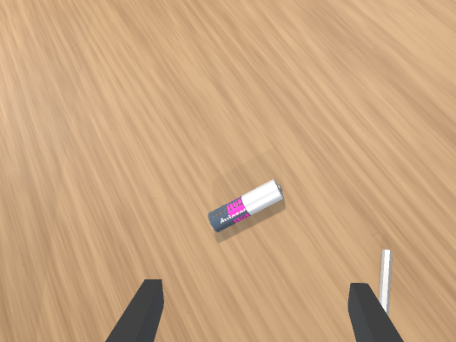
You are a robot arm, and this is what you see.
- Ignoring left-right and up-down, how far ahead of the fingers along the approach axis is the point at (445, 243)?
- approximately 0.084 meters
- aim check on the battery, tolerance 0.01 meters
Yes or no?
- no
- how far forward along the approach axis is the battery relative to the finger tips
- approximately 0.113 meters
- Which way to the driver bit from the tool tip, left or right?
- right
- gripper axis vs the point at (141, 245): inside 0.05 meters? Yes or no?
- no
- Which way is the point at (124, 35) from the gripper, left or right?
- left
